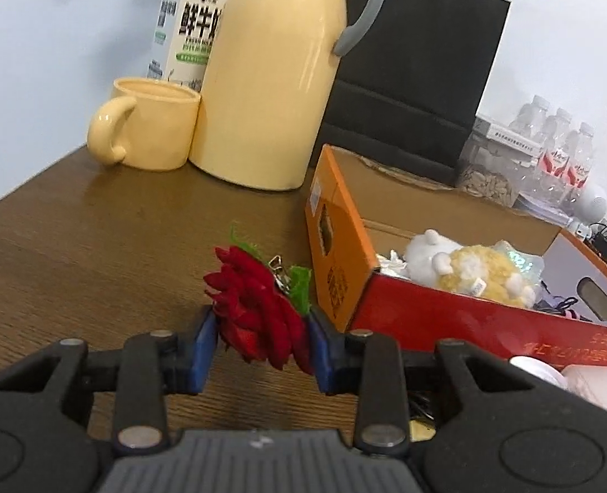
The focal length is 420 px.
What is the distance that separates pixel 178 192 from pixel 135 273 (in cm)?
13.6

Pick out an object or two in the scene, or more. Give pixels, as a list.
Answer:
- cardboard box (335, 254)

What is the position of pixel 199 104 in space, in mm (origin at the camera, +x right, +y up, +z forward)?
(-105, 144, 396)

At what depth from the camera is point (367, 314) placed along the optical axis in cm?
20.4

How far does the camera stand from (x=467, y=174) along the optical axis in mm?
568

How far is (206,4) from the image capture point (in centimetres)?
41.2

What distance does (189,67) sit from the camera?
44.3cm

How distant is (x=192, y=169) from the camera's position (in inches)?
16.62

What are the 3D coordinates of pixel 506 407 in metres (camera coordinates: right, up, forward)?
(0.038, -0.030, 0.067)

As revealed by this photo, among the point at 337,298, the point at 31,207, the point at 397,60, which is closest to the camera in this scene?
the point at 337,298

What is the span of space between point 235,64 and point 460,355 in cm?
36.0

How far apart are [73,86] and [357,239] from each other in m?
0.63

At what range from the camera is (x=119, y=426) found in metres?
0.06

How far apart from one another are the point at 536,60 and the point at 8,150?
100.3cm

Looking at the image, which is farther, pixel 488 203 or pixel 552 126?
pixel 552 126

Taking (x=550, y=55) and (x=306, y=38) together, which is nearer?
(x=306, y=38)

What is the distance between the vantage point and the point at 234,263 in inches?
5.61

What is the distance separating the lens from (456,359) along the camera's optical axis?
9.2cm
